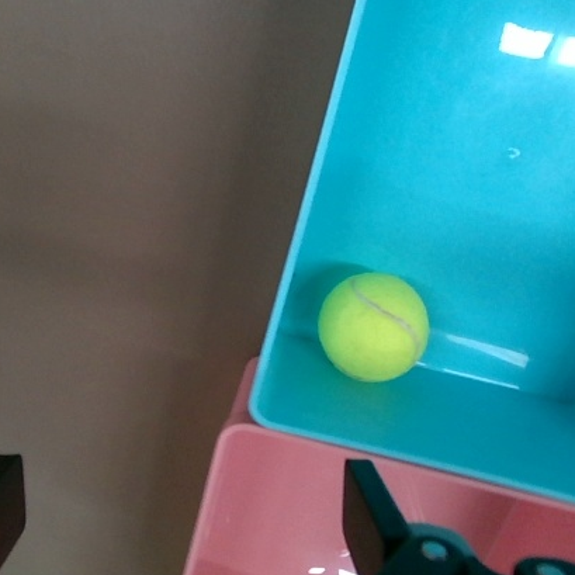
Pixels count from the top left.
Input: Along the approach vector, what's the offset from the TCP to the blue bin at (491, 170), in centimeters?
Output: 20.7 cm in the pointing direction.
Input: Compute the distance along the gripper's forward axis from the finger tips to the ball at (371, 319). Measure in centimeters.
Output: About 17.6 cm along the axis.
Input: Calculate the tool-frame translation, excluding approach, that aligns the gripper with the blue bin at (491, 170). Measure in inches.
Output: It's 7.5 in to the right and 4.1 in up in the gripper's frame.
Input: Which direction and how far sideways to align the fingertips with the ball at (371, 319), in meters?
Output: I'd say 0.104 m to the right.
